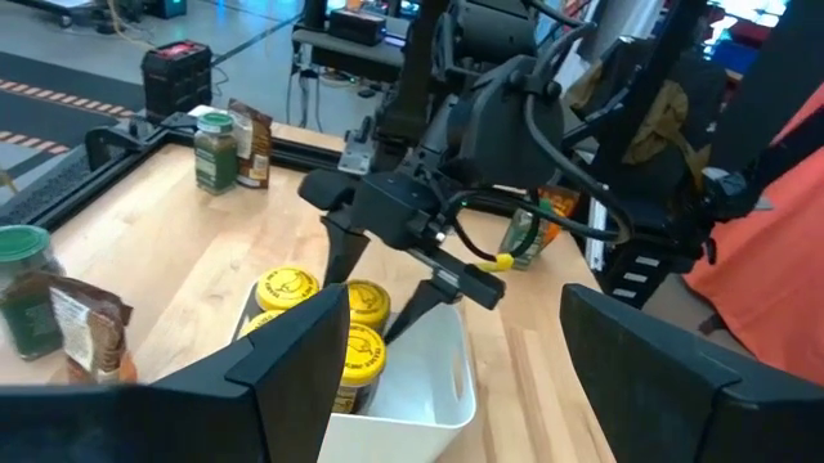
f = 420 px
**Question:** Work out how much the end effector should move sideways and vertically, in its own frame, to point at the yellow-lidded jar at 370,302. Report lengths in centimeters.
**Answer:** Left 5 cm; down 11 cm.

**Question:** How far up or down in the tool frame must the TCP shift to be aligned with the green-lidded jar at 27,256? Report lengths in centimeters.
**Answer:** Down 6 cm.

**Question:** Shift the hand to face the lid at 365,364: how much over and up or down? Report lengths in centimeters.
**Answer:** Left 5 cm; down 13 cm.

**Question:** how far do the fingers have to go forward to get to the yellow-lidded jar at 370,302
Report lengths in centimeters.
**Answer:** 20 cm.

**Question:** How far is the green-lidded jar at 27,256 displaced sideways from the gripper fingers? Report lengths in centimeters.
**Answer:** Left 29 cm.

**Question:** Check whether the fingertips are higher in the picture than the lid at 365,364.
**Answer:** Yes.

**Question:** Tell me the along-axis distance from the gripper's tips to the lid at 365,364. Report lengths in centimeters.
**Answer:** 15 cm.

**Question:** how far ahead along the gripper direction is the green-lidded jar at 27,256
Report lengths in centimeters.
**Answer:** 18 cm.

